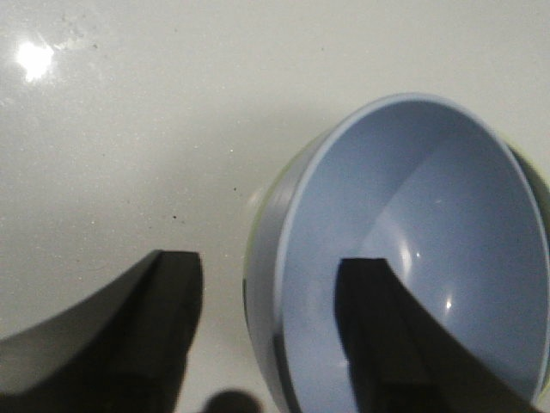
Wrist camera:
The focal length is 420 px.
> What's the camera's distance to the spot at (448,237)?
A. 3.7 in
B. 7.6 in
B
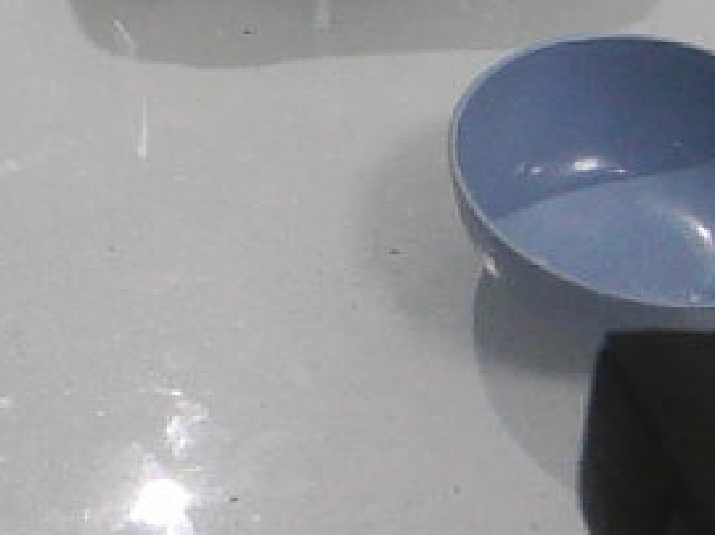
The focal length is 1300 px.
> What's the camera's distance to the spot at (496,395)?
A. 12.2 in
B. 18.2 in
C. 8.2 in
B
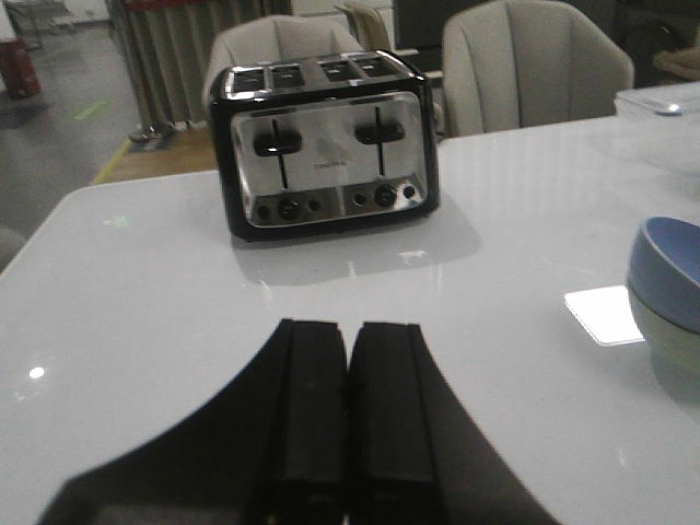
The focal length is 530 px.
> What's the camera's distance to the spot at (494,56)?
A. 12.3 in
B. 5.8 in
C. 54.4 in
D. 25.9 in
C
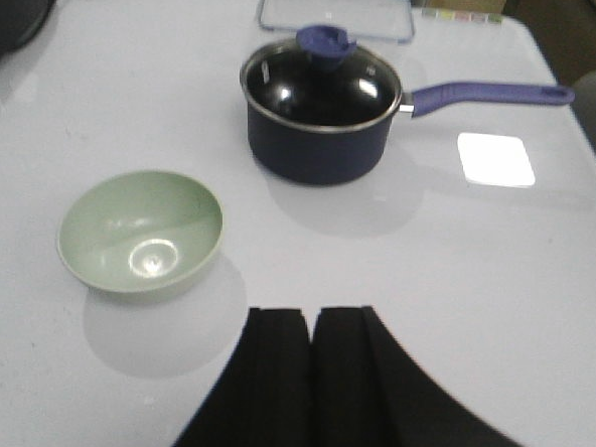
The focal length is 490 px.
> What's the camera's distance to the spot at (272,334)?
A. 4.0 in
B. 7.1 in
A
